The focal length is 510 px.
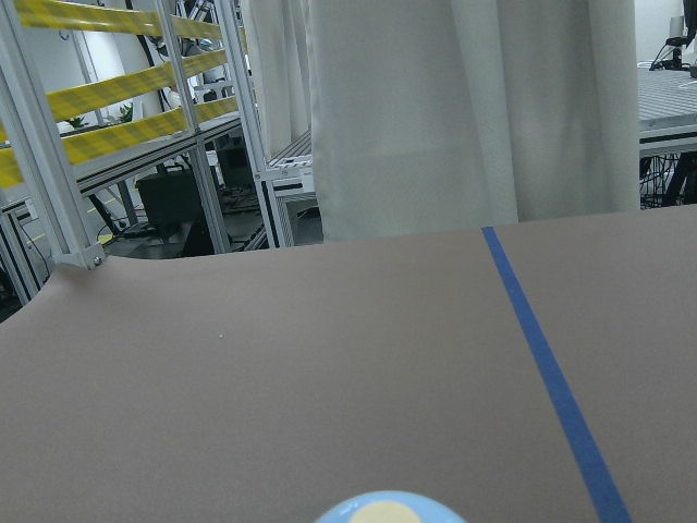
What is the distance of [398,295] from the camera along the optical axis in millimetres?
358

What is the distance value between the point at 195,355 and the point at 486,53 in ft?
2.41

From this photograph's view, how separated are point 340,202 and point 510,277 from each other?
69.3cm

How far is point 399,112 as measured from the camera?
0.96 meters

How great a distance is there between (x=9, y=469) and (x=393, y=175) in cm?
84.0

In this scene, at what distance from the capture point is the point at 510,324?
0.30 meters

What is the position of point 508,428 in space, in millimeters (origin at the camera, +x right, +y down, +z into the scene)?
(70, 72, 220)

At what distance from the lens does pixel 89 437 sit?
0.864ft

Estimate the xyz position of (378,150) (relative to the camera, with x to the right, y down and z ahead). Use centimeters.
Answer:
(5.9, -22.0, 98.6)

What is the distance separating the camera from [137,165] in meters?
1.73

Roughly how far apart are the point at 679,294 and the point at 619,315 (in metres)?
0.04

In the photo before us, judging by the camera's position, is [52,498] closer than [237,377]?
Yes

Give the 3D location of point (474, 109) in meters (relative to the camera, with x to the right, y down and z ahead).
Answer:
(0.220, -0.270, 0.886)

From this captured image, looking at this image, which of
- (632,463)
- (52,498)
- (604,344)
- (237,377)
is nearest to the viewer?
(632,463)

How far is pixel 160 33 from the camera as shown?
202.5 centimetres

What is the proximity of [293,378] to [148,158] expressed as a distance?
67.13 inches

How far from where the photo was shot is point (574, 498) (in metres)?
0.18

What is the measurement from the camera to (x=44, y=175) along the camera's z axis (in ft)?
1.48

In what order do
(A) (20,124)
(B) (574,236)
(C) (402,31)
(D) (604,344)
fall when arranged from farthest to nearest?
1. (C) (402,31)
2. (A) (20,124)
3. (B) (574,236)
4. (D) (604,344)

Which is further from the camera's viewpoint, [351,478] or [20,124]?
[20,124]

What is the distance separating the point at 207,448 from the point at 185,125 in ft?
7.02

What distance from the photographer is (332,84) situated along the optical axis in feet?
3.11

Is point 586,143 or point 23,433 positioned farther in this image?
point 586,143
